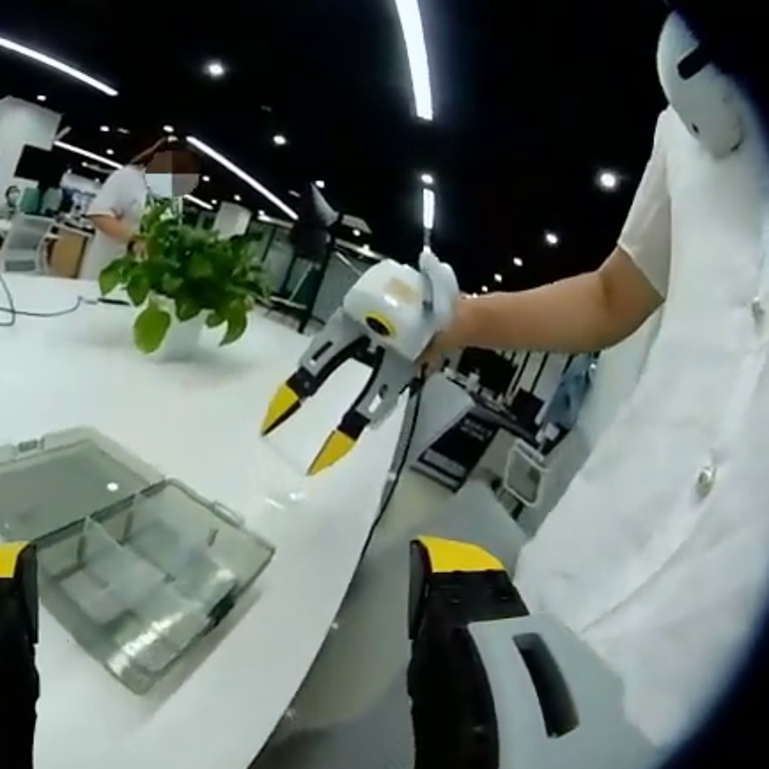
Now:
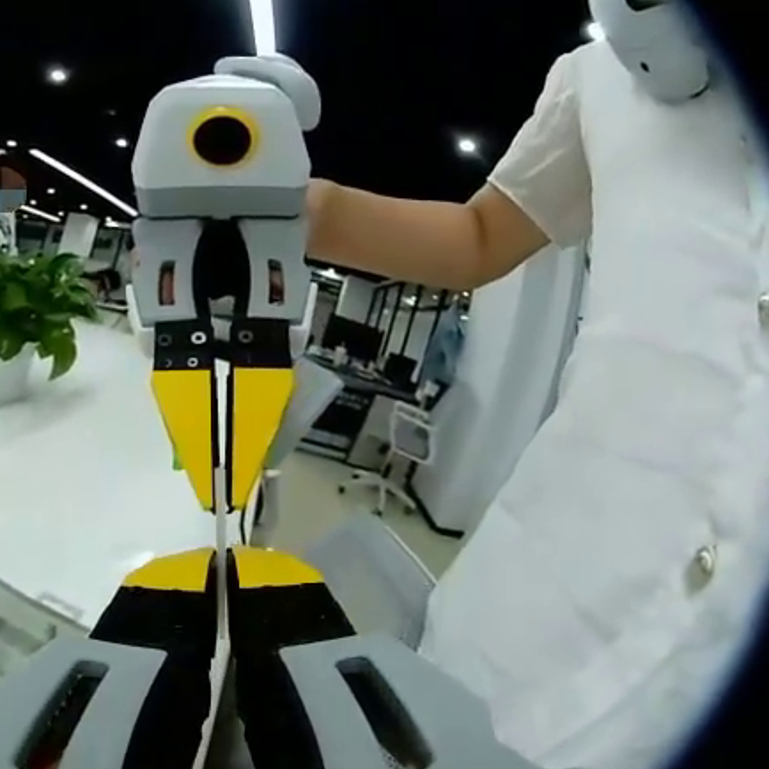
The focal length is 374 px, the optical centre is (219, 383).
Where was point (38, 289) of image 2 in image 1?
[220, 263]
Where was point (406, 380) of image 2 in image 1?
[530, 419]
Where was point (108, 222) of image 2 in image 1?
[261, 215]
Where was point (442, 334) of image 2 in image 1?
[570, 377]
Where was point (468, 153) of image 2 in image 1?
[609, 187]
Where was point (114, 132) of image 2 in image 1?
[271, 128]
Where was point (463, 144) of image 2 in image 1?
[605, 178]
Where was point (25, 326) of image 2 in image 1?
[205, 294]
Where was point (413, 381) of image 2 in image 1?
[537, 423]
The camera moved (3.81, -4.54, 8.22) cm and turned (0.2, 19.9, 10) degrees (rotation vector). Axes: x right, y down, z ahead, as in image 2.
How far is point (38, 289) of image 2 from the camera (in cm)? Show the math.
In image 1: (220, 263)
Lens distortion: too large to triangulate
Depth ≈ 57.4 cm
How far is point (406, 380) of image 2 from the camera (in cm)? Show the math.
In image 1: (530, 419)
Lens distortion: too large to triangulate
Depth ≈ 312.8 cm
